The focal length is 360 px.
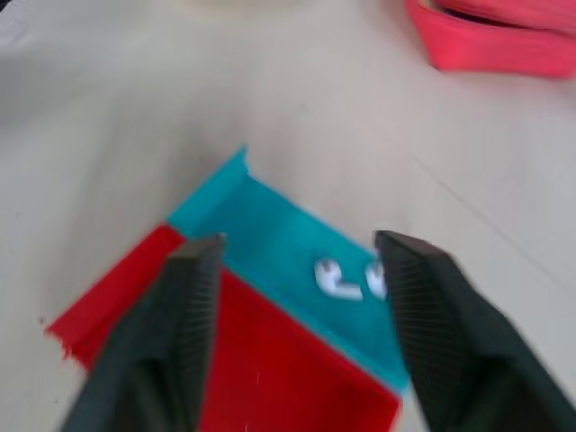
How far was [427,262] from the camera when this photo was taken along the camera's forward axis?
7.3 cm

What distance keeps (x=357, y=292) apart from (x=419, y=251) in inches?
5.48

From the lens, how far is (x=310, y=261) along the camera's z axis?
0.737 feet

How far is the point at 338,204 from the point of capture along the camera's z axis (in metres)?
0.27

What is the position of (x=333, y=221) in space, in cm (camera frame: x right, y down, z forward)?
(3.6, 0.4, 25.5)

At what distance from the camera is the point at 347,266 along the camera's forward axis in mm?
225

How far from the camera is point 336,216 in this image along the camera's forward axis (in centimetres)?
25.8

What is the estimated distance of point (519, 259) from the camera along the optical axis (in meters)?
0.26

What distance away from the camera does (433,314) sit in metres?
0.07

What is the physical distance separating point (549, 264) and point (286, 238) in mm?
199

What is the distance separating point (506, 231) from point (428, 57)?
223 mm

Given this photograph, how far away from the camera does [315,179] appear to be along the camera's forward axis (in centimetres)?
27.6

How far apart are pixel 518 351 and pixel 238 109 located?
0.28 meters

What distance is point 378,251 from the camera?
102 millimetres

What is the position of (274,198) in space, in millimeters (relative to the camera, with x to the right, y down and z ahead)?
(-6, -12, 248)

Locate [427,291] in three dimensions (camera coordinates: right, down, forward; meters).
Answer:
(0.029, 0.015, 0.071)
